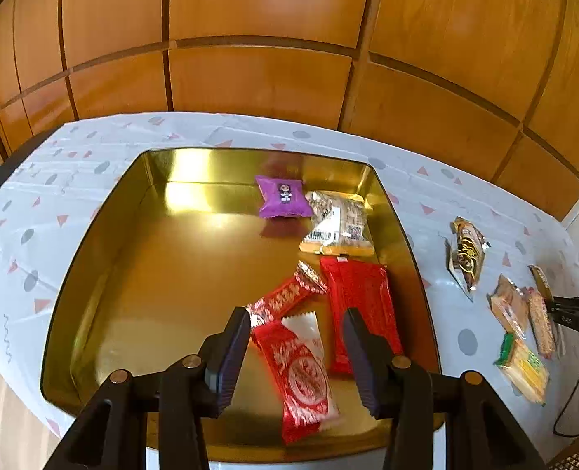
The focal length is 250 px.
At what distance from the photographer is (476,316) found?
220 mm

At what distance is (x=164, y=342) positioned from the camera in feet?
0.565

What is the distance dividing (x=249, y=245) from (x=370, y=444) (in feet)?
0.679

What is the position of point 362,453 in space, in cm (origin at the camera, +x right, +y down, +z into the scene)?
(4.0, 12.2, 9.8)

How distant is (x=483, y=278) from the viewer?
0.847ft

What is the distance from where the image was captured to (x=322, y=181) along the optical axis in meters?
0.298

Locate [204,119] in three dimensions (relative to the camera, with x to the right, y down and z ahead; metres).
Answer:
(-0.161, -0.218, 0.424)

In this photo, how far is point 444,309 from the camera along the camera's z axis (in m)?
0.224

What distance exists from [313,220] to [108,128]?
50.0 centimetres

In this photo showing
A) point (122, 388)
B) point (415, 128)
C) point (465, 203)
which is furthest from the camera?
point (415, 128)

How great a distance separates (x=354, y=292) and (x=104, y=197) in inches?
13.12

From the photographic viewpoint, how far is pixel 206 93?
44.6cm

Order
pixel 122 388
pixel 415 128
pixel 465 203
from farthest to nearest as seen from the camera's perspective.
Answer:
pixel 415 128
pixel 465 203
pixel 122 388

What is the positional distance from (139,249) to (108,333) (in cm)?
9.1

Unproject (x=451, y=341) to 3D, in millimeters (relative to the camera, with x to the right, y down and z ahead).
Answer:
(162, 106, 200)

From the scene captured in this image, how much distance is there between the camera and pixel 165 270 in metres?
0.215

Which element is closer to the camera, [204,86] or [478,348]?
[478,348]

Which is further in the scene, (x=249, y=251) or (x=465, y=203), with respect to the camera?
(x=465, y=203)

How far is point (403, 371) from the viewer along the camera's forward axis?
2.63 inches

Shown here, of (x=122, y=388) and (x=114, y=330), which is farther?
(x=114, y=330)

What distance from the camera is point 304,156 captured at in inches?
10.82

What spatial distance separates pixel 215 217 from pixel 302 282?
0.400ft

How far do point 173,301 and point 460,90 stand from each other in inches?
21.87
